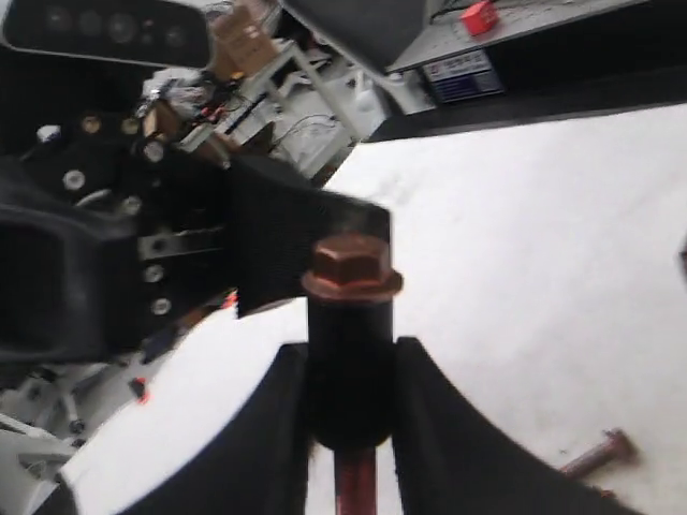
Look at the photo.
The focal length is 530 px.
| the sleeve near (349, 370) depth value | 0.106 m. |
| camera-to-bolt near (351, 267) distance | 0.104 m. |
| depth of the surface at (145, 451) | 0.575 m. |
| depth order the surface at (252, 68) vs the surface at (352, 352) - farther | The surface at (252, 68). |
